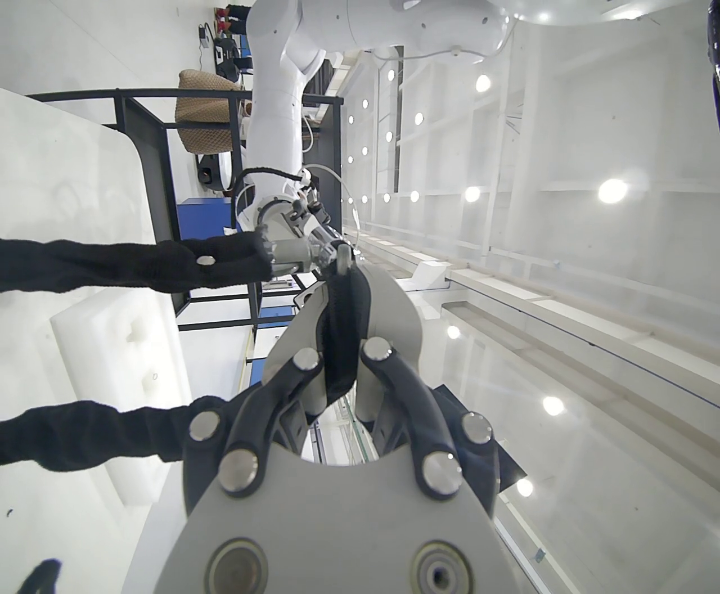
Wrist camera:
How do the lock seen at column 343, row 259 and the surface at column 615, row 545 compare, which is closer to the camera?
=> lock seen at column 343, row 259
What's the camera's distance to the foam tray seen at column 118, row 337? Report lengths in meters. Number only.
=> 0.34
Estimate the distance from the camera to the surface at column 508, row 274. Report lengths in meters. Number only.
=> 4.38
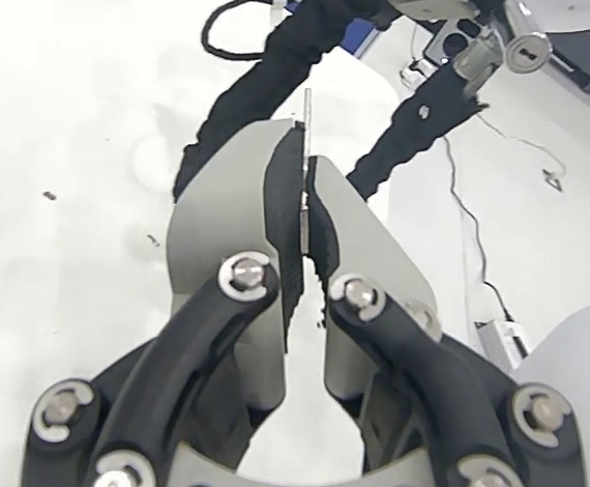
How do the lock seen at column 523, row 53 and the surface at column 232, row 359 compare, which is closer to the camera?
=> surface at column 232, row 359
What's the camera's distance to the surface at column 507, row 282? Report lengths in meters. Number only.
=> 1.84
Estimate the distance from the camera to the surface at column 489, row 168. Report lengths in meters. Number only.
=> 2.32
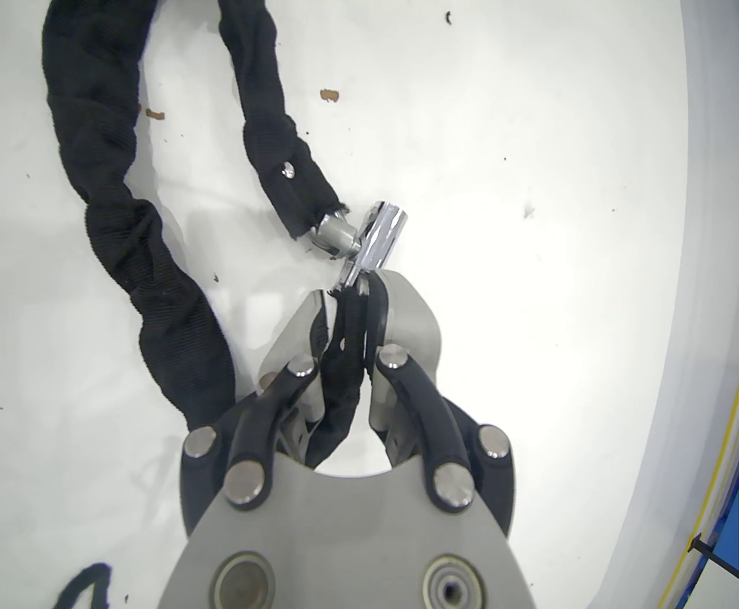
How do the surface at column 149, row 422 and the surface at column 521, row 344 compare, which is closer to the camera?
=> surface at column 149, row 422
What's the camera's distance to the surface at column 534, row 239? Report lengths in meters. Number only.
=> 0.18
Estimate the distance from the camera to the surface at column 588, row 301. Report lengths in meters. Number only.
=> 0.20
